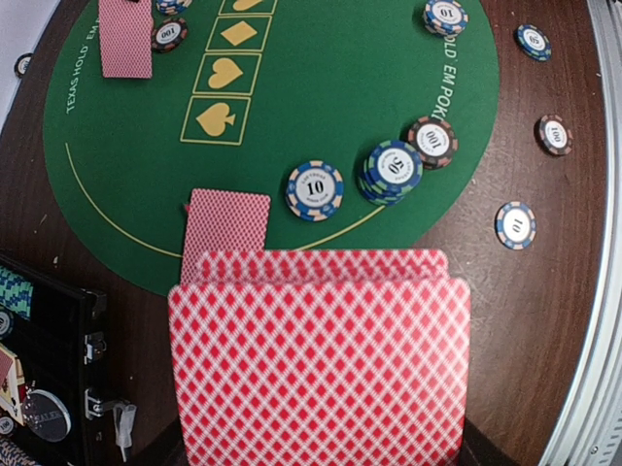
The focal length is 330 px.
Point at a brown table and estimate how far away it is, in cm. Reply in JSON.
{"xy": [544, 292], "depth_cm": 23.7}
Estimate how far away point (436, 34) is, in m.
0.244
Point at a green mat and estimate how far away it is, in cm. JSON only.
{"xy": [321, 87], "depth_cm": 24.8}
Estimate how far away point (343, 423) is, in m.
0.061
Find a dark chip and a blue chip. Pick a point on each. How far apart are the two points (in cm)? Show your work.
Dark chip: at (432, 143), depth ≈ 23.3 cm
Blue chip: at (313, 190), depth ≈ 23.2 cm
Difference across the image ≈ 9.9 cm
Depth difference = 23.3 - 23.2 = 0.1 cm
Straight-line distance = √(difference across the image² + depth difference²) = √(9.9² + 0.1²) = 9.9 cm
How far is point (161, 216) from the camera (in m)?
0.250
